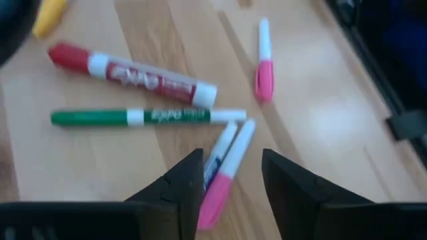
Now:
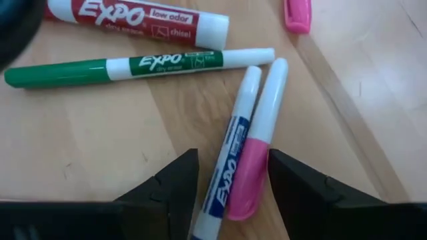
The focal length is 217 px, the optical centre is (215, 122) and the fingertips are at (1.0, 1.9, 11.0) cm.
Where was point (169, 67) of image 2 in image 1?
[172, 121]
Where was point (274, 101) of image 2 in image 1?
[242, 147]
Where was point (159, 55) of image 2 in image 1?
[165, 109]
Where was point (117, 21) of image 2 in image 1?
[138, 84]
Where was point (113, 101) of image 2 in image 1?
[127, 140]
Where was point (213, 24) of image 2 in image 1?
[205, 92]
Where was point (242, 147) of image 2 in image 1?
[212, 178]
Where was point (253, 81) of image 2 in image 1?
[230, 133]
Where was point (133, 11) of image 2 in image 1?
[150, 79]
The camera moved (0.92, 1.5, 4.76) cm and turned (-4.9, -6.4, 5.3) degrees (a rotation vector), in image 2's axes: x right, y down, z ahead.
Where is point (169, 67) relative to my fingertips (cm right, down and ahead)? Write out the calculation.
In image 1: (172, 121)
Lens distortion: small
Corrected for the turn = (172, 121) rotated by (4.9, 6.4, -5.3) degrees = (196, 105)
Shift in y = 105 - 67 = 38 px
Pixels from centre = 105 - 122 = -17 px
Depth = (focal length * move down - pixels from centre * move ahead) / shift = (217 * 1.5 - (-17) * 4.76) / 38 = (325.5 - (-80.92)) / 38 = 406.42 / 38 = 10.7 cm
Right of the camera = (x - centre x) * depth / focal length = (169 - 215) * 10.7 / 217 = -2.3 cm
Down from the camera = (y - centre y) * depth / focal length = (67 - 122) * 10.7 / 217 = -2.7 cm
From the fingertips = (right, down, depth) - fingertips = (-2.3, -2.7, 10.7) - (1.0, 1.9, 11.0) = (-3.3, -4.6, -0.3) cm
Would closing now pinch that exact spot? no
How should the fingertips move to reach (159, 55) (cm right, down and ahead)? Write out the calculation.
In image 1: (165, 109)
Lens distortion: small
Corrected for the turn = (165, 109) rotated by (4.9, 6.4, -5.3) degrees = (188, 94)
Shift in y = 94 - 55 = 39 px
Pixels from centre = 94 - 122 = -28 px
Depth = (focal length * move down - pixels from centre * move ahead) / shift = (217 * 1.5 - (-28) * 4.76) / 39 = (325.5 - (-133.28)) / 39 = 458.78 / 39 = 11.8 cm
Right of the camera = (x - centre x) * depth / focal length = (159 - 215) * 11.8 / 217 = -3.0 cm
Down from the camera = (y - centre y) * depth / focal length = (55 - 122) * 11.8 / 217 = -3.6 cm
From the fingertips = (right, down, depth) - fingertips = (-3.0, -3.6, 11.8) - (1.0, 1.9, 11.0) = (-4.0, -5.5, 0.8) cm
Would closing now pinch that exact spot? no
